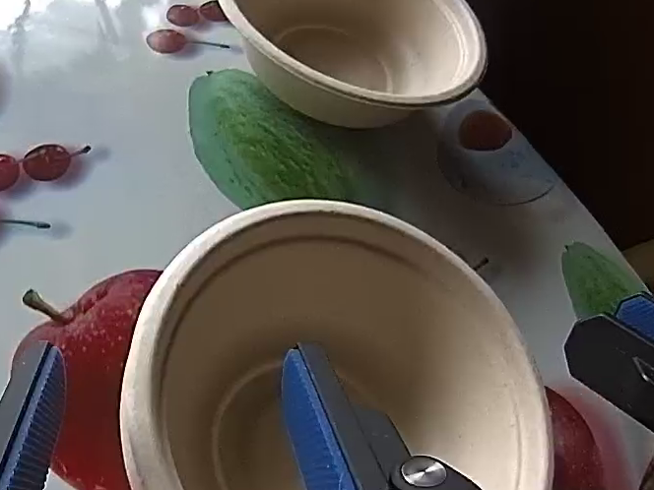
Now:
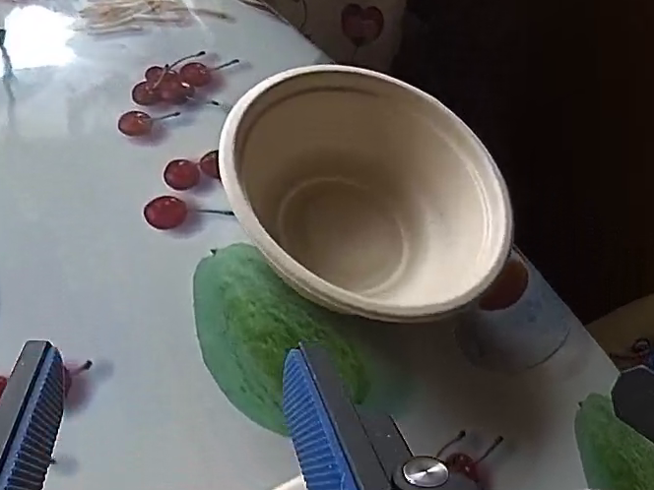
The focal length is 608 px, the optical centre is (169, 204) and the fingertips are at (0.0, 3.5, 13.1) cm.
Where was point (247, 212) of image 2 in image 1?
[237, 12]
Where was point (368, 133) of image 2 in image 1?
out of view
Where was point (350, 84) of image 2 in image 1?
out of view
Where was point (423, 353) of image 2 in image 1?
[405, 170]
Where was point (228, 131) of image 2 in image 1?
out of view
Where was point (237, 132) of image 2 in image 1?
out of view
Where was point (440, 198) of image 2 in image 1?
[419, 41]
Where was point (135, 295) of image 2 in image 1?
[135, 100]
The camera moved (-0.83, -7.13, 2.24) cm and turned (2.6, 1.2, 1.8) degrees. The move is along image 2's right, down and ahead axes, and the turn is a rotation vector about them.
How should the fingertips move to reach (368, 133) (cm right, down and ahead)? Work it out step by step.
Same point in image 1: out of view, so can't triangulate
Depth ≈ 28.4 cm
Right of the camera ≈ 9.8 cm
Down from the camera ≈ -3.5 cm
From the fingertips = (right, down, depth) - fingertips = (9.8, -3.5, 28.4) - (0.0, 3.5, 13.1) = (9.8, -7.0, 15.3) cm
Between the fingers? no
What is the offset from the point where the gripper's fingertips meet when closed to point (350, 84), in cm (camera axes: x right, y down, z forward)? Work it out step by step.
Same point in image 1: out of view, so can't triangulate
Depth ≈ 27.8 cm
Right of the camera ≈ 8.7 cm
Down from the camera ≈ -5.8 cm
From the fingertips = (right, down, depth) - fingertips = (8.7, -5.8, 27.8) - (0.0, 3.5, 13.1) = (8.7, -9.3, 14.7) cm
Between the fingers? no
